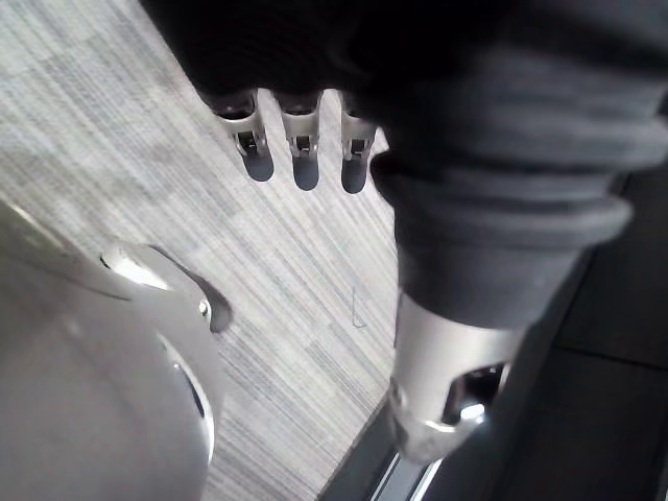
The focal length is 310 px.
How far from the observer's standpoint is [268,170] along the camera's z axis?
164mm

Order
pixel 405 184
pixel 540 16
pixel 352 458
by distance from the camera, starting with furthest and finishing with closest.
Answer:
1. pixel 352 458
2. pixel 405 184
3. pixel 540 16

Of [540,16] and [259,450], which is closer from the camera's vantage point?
[540,16]

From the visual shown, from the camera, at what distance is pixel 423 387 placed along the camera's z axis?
0.310 feet

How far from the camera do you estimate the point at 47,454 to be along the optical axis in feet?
0.339

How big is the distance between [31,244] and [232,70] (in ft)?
0.508

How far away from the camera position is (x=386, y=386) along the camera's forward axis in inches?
31.34

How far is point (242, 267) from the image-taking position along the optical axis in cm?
62.0

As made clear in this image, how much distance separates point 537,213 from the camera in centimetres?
6.3

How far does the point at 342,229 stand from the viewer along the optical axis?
74.3 cm

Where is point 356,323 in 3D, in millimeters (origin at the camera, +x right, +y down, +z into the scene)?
(29, 152, 754)

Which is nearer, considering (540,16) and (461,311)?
(540,16)

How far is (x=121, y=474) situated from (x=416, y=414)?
12.3 cm

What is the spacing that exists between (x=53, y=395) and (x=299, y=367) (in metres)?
0.591

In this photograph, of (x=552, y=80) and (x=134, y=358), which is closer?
(x=552, y=80)

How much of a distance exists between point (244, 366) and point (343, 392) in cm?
24.3

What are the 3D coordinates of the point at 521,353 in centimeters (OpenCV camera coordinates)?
(49.4, 26.2, 89.1)

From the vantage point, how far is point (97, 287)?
7.17 inches

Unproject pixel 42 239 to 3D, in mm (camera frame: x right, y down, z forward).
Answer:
(-159, -10, 167)

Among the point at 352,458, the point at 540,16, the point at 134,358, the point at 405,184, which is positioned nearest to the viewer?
the point at 540,16

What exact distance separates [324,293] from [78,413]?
1.957ft

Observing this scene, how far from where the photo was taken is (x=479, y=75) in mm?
50

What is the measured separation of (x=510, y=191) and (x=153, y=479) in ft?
0.609
